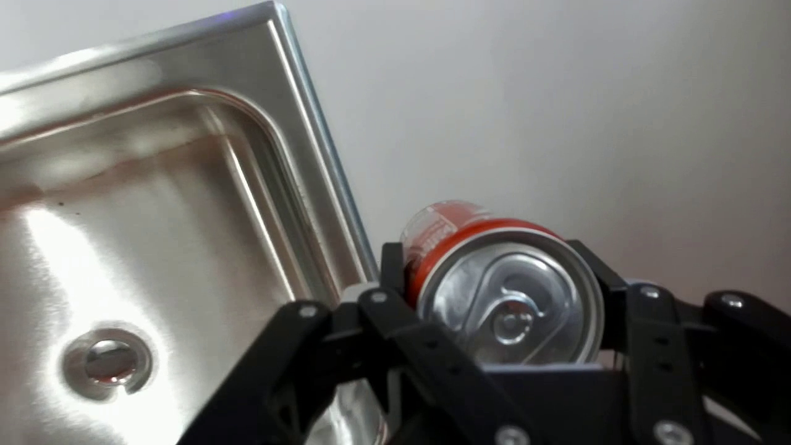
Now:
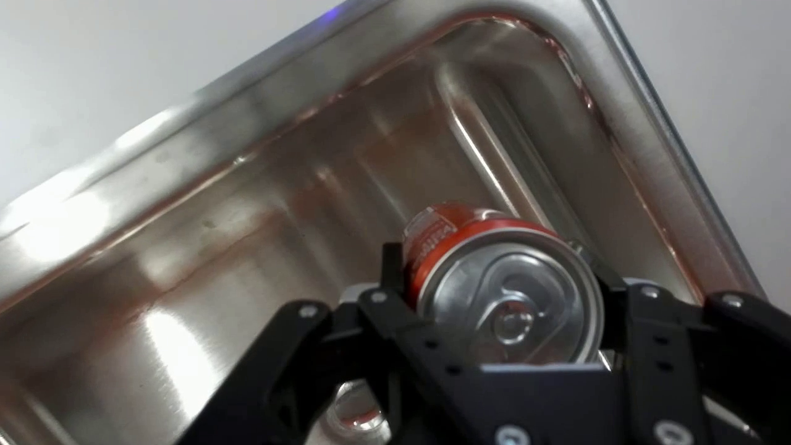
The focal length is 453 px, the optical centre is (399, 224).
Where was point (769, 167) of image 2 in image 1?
hidden
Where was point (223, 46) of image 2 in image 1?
out of view
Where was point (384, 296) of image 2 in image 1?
on the gripper
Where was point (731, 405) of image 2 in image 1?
on the gripper
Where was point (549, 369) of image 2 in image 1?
on the gripper
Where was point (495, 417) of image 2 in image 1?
on the gripper
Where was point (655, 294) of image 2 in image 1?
on the gripper
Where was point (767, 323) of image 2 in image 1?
on the gripper
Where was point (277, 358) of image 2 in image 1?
on the gripper
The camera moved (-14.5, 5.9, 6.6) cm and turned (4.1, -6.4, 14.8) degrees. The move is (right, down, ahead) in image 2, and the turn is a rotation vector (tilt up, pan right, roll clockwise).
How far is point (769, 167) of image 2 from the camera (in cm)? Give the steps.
Same point in image 1: hidden, so can't triangulate
Estimated depth ≈ 26.1 cm
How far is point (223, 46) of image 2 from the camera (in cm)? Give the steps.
Same point in image 1: out of view, so can't triangulate
Estimated depth ≈ 21.9 cm
